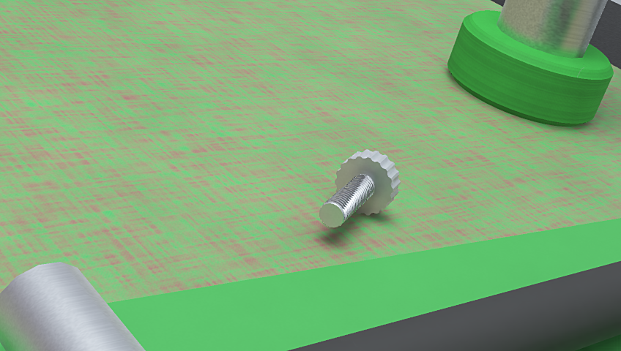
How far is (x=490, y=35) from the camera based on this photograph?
1.766 feet

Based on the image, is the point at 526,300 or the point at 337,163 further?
the point at 337,163

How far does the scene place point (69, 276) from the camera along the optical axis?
24.9cm

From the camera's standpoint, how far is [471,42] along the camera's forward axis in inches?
21.47

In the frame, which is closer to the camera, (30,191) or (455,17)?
(30,191)

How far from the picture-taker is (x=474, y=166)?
0.460 m

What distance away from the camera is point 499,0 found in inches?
175.17

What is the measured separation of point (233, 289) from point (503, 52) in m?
0.272

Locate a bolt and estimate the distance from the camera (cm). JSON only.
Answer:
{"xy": [361, 188], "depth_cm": 36.8}

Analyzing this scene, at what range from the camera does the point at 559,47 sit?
0.538 meters

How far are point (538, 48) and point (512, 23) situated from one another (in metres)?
0.021

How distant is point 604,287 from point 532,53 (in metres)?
0.227

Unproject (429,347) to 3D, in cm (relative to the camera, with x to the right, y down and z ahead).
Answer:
(3.3, 4.7, 27.0)

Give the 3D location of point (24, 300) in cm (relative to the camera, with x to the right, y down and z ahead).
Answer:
(-7.0, 3.1, 24.2)

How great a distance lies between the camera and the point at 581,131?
0.548 metres

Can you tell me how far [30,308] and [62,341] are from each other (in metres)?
0.015

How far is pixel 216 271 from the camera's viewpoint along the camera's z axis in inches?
12.58

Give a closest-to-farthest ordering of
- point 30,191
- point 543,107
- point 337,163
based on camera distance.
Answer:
point 30,191
point 337,163
point 543,107
